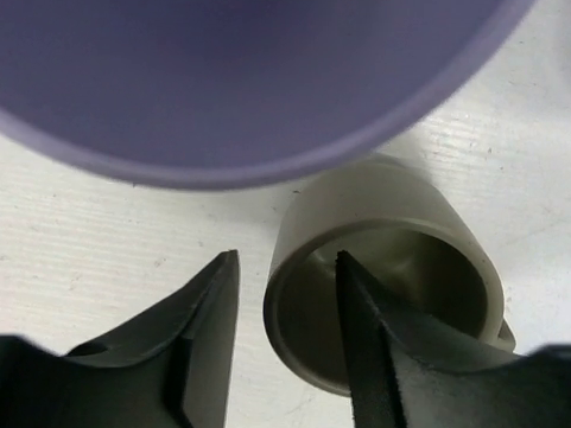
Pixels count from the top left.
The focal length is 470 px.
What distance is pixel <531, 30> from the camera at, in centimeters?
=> 14.0 centimeters
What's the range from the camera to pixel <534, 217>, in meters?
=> 0.172 meters
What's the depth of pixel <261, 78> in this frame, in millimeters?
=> 73 millimeters
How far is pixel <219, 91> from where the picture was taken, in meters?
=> 0.069 meters
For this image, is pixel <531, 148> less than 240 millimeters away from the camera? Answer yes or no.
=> Yes
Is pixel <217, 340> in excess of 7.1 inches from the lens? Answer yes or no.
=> No
